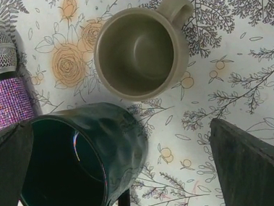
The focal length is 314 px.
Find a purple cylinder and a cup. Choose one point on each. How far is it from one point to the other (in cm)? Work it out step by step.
Purple cylinder: pixel (1, 87), depth: about 30.5 cm
Cup: pixel (142, 53), depth: about 26.9 cm
Difference across the image: about 13.8 cm
Depth difference = 30.5 - 26.9 = 3.6 cm
Total distance = sqrt(difference across the image^2 + depth difference^2) = sqrt(13.8^2 + 3.6^2) = 14.3 cm
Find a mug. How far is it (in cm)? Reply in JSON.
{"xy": [77, 178], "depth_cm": 29.6}
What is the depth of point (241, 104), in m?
0.246
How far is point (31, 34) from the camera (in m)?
0.330
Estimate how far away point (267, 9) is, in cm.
23.1
